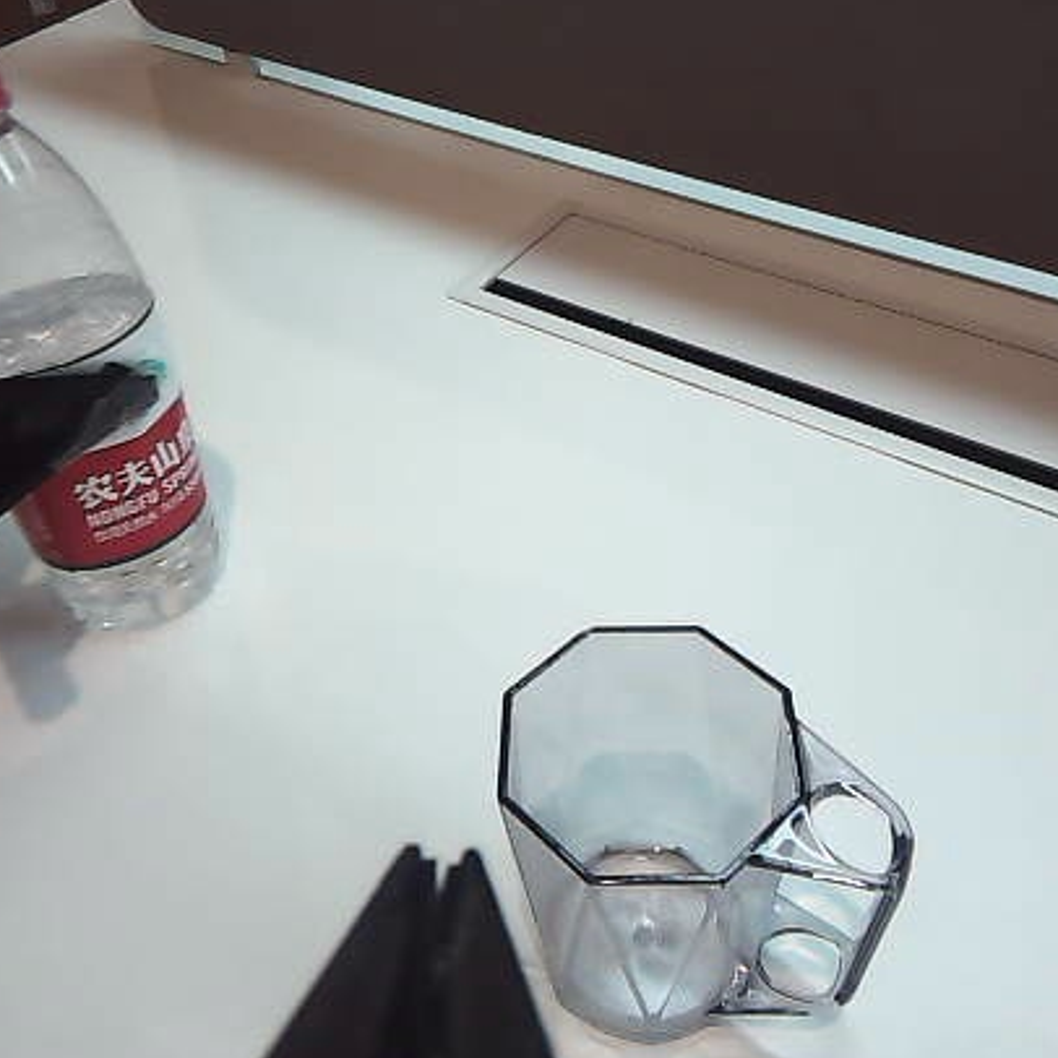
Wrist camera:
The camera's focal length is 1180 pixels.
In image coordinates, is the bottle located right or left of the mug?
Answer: Left.
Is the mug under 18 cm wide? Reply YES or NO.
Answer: YES.
